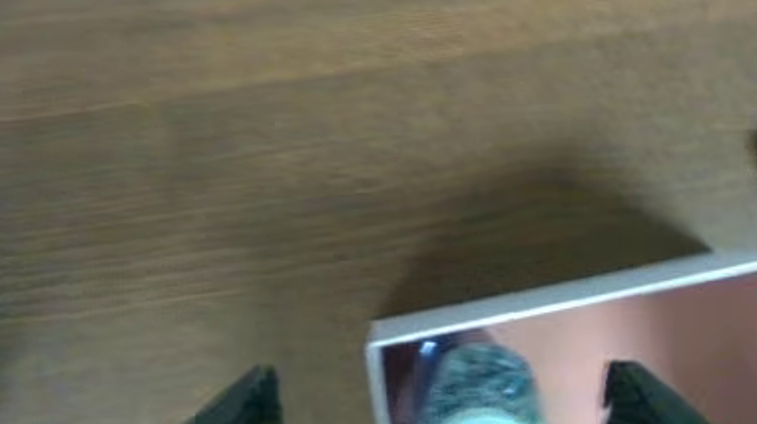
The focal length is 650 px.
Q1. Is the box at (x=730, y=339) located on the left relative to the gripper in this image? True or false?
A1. False

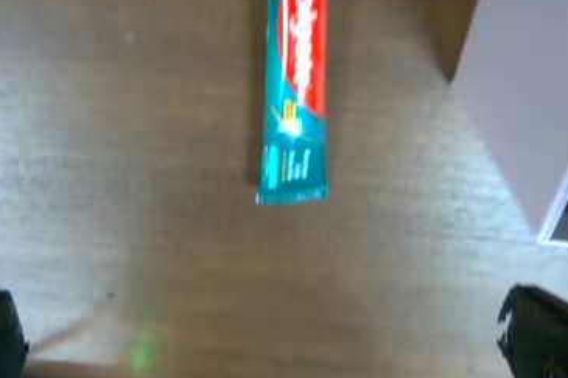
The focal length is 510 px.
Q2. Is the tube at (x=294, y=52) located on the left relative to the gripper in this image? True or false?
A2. False

